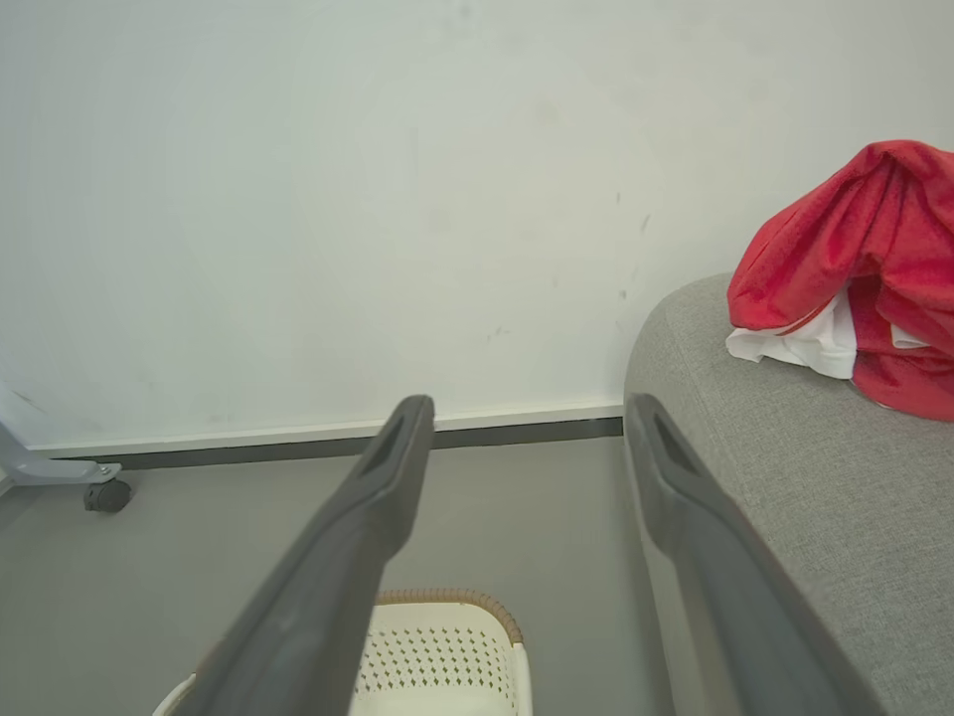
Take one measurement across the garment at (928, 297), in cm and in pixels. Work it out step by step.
True size ≈ 13.8 cm
Edges: (914, 413), (947, 152)
Size in the image = √((947 - 914)² + (413 - 152)²) = 263 px
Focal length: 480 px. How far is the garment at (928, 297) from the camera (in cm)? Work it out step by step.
Distance = focal length × true size / size in the image = 480 × 13.8 / 263 = 25.2 cm
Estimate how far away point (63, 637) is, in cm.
60.7
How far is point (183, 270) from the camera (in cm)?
65.0
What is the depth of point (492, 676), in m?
0.493
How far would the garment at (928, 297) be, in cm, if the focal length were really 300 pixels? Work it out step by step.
Distance = focal length × true size / size in the image = 300 × 13.8 / 263 = 15.7 cm
